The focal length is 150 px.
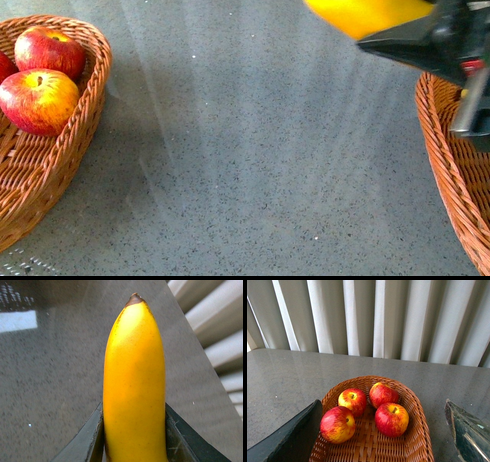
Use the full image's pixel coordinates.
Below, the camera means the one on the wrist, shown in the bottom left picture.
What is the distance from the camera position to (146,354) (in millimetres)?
74

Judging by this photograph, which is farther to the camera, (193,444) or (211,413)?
(211,413)

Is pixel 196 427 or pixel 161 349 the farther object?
pixel 196 427

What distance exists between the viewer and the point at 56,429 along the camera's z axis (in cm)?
23.4

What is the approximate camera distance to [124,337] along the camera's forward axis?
2.96 inches

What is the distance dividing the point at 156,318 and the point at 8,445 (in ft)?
1.380

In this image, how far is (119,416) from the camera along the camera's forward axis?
0.075 meters

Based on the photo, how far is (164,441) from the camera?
79 mm

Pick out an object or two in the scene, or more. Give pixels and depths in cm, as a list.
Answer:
- banana (134,394): 7.3 cm

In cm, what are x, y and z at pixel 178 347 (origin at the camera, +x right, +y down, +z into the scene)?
(15.8, -6.9, 42.1)

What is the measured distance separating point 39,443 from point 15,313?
22.4 cm

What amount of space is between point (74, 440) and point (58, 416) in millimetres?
197

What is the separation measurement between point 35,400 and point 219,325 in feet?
1.655

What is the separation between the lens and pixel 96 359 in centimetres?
30.2

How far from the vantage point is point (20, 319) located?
265 mm

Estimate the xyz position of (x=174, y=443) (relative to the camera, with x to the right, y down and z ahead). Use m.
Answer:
(0.026, 0.035, 0.073)

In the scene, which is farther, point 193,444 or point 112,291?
point 112,291

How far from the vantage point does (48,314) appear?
0.289 meters
